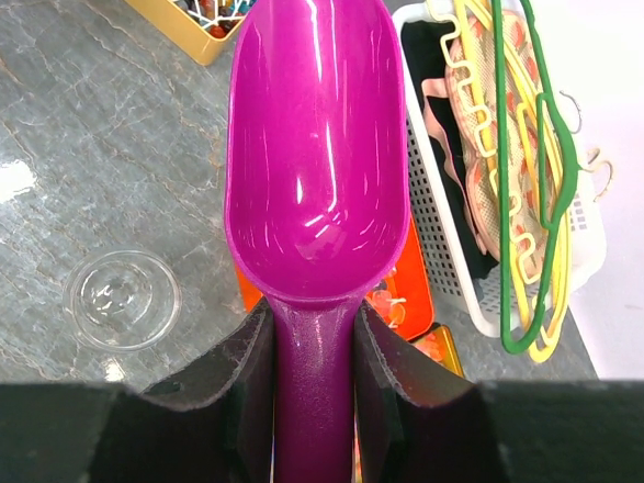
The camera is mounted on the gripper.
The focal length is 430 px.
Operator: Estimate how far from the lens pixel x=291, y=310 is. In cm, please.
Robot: 12.1 centimeters
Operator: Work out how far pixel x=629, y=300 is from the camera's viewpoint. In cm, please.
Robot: 61.4 centimeters
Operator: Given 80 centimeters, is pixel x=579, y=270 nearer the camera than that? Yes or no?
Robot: yes
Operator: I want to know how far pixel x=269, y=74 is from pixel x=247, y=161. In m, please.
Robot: 0.031 meters
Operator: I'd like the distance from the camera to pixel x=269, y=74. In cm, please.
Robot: 14.0 centimeters
